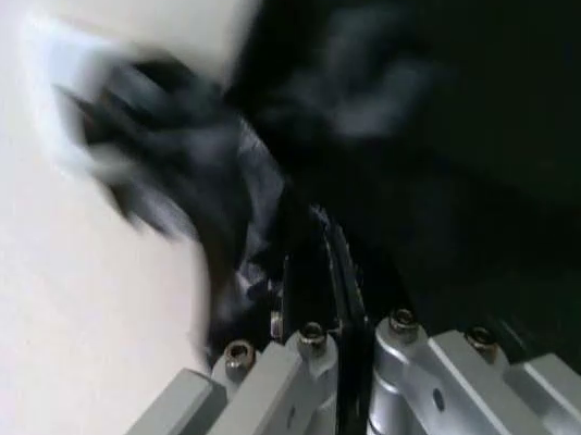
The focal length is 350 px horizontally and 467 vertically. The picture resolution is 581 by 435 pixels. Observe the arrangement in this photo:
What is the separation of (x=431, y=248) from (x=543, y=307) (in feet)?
0.19

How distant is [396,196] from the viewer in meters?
0.15

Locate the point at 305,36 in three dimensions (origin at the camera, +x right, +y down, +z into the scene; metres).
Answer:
(0.006, -0.053, 0.139)

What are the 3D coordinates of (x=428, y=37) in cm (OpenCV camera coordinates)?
(5.2, -5.1, 13.5)

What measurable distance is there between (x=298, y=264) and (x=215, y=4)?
0.285 ft

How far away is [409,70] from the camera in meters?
0.14

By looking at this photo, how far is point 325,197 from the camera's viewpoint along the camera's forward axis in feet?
0.50

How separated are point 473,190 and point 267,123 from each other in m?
0.09

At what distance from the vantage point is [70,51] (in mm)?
153

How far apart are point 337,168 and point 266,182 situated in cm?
3.1

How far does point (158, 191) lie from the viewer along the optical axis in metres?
0.15

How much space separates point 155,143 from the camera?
147 millimetres

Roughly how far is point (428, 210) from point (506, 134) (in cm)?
3.7

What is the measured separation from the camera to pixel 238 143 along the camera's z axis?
145 mm

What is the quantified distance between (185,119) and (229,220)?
36 millimetres

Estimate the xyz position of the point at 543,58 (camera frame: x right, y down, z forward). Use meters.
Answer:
(0.097, -0.046, 0.136)

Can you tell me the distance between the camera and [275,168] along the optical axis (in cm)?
14.5

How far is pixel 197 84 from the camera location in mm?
143
